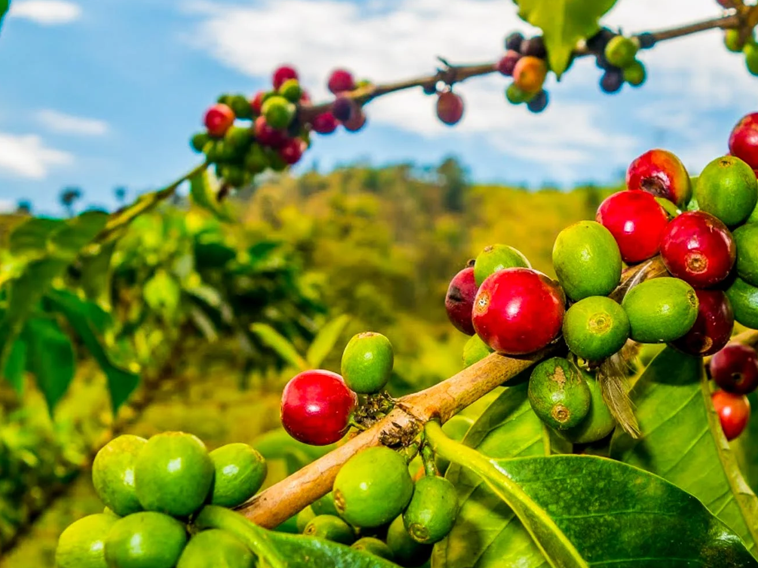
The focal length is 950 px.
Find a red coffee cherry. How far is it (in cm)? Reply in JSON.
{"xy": [518, 311], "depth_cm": 16.0}
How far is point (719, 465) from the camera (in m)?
0.210
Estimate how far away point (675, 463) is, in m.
0.213
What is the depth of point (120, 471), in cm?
15.6
